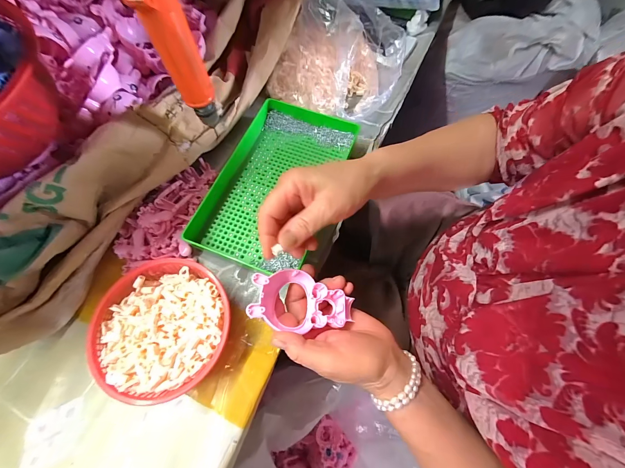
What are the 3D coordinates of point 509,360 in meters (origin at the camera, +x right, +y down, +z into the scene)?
(0.156, 0.101, 0.213)

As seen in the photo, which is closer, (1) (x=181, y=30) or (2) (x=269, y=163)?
(1) (x=181, y=30)

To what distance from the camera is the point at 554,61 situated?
56.4 centimetres

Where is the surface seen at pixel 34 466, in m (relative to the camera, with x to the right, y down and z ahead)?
(-0.276, 0.232, 0.267)

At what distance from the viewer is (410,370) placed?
9.86 inches

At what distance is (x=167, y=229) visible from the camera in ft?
1.136

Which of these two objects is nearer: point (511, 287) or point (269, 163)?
point (511, 287)

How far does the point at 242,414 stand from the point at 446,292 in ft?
0.858

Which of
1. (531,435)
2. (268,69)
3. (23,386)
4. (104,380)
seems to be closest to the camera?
(531,435)

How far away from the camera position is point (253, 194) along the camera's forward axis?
14.54 inches

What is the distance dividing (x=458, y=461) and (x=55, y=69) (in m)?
0.642

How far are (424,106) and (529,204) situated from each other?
0.578 m

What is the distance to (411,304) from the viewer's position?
0.380 metres

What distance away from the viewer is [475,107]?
0.654 meters

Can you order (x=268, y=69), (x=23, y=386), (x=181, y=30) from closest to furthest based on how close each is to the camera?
(x=181, y=30), (x=23, y=386), (x=268, y=69)

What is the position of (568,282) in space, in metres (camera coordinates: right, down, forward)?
(0.185, 0.035, 0.194)

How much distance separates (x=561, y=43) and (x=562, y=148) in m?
0.480

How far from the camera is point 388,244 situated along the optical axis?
1.512 feet

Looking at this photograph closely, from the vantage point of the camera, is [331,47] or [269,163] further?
[331,47]

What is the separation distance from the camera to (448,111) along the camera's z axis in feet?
2.202

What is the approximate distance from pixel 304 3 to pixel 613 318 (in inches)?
18.90

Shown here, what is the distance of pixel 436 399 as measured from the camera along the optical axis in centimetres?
25.1

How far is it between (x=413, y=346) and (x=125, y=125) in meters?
0.448
